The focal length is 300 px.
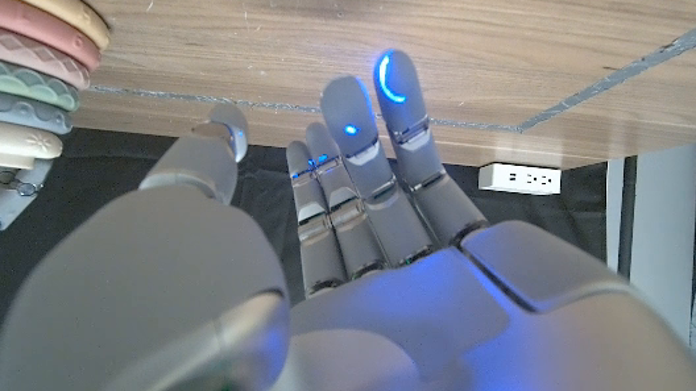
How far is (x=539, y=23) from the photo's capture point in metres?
0.182

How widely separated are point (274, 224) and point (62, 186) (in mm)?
465

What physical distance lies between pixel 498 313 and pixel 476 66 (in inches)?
9.12

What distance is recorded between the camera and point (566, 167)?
560mm

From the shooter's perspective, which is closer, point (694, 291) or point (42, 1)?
point (42, 1)

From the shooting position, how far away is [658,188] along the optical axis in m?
1.319

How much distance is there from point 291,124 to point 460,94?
267mm

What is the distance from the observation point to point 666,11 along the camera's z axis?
0.161m

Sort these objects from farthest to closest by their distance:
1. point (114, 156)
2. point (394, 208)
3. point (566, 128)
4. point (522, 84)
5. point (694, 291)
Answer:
point (694, 291)
point (114, 156)
point (566, 128)
point (522, 84)
point (394, 208)

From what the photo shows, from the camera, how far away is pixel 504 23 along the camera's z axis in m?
0.187

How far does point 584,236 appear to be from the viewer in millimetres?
582

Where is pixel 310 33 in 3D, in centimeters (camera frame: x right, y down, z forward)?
(-2.7, -11.1, 22.5)

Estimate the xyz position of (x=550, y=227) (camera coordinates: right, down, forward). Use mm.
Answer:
(437, 63, 612)

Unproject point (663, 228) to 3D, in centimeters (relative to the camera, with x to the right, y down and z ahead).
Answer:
(148.3, 14.3, 130.4)

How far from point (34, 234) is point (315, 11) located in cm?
81.7

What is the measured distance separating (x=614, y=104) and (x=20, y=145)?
487 mm

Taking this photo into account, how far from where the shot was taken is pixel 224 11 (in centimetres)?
21.3

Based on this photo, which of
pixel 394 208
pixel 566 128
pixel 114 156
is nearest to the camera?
pixel 394 208

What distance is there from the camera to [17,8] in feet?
0.637

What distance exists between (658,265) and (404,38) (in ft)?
5.979

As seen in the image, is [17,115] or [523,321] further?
[17,115]

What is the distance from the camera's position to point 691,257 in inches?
50.67

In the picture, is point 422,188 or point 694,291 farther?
point 694,291
